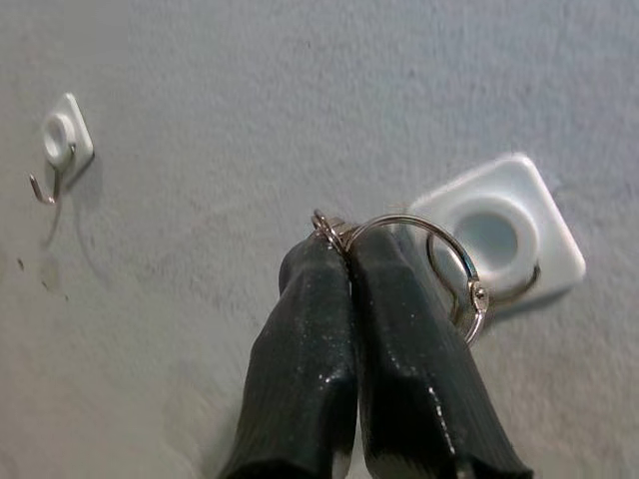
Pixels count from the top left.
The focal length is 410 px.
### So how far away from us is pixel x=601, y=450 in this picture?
Approx. 101 mm

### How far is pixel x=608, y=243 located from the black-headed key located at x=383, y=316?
Not in the image

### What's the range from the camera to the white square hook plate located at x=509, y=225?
Approx. 102 mm

